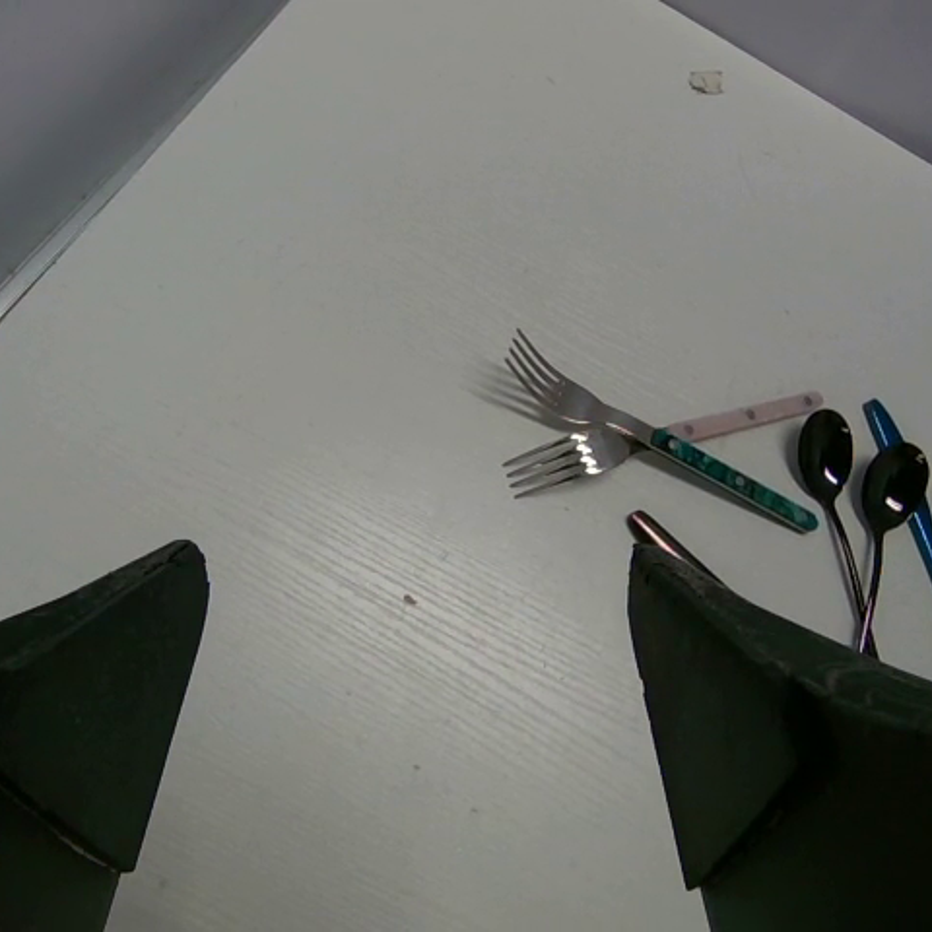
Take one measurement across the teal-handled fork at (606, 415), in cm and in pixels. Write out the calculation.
Real span ≈ 18.4 cm
Edge pixels: (509, 354), (774, 520)
Apparent span = √((774 − 509)² + (520 − 354)²) = 313 px
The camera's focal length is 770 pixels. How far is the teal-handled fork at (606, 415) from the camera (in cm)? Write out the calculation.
Depth = focal length × real span / apparent span = 770 × 18.4 / 313 = 45.3 cm
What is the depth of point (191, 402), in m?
0.393
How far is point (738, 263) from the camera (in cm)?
50.1
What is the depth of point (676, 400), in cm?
45.6
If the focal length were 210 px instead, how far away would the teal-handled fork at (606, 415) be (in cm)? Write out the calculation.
Depth = focal length × real span / apparent span = 210 × 18.4 / 313 = 12.3 cm
